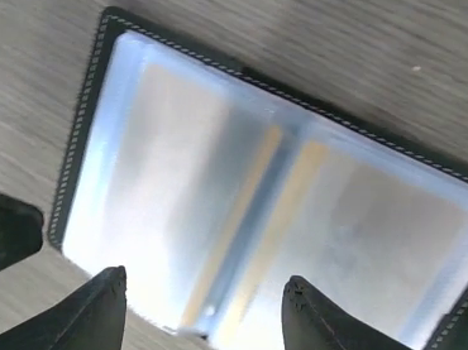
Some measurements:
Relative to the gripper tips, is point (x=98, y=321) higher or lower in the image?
Point (x=98, y=321) is lower in the image.
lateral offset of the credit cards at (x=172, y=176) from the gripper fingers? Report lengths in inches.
About 0.4 inches left.
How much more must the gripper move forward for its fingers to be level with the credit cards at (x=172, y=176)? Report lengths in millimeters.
46 millimeters forward.
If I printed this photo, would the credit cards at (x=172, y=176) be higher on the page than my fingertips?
Yes.
